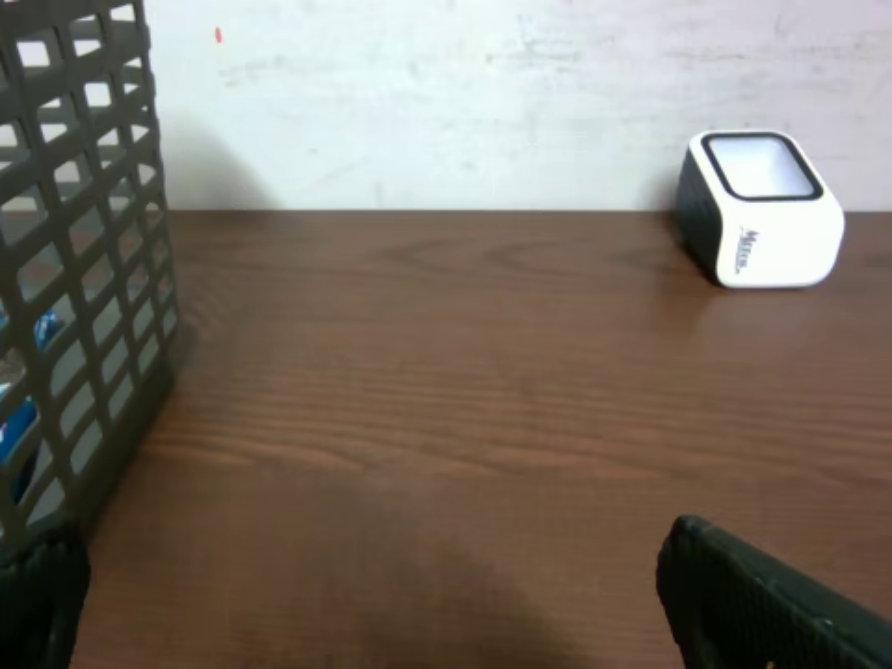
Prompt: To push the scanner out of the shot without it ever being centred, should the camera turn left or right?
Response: left

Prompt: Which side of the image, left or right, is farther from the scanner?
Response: left

